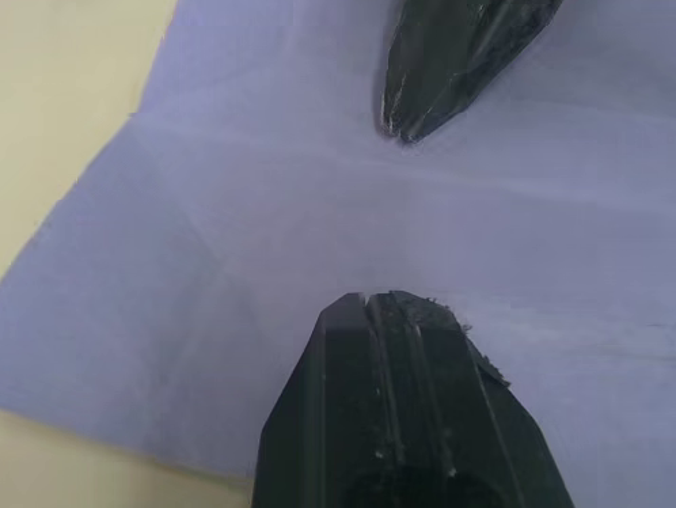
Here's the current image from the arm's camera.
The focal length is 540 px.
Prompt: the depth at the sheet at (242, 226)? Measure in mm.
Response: 105 millimeters

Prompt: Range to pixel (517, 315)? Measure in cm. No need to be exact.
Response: 10 centimeters

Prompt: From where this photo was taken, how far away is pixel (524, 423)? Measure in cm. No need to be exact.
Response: 6 centimeters

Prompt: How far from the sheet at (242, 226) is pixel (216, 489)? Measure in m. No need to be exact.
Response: 0.05 meters

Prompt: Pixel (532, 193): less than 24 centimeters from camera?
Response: Yes

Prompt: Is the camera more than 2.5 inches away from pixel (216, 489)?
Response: Yes

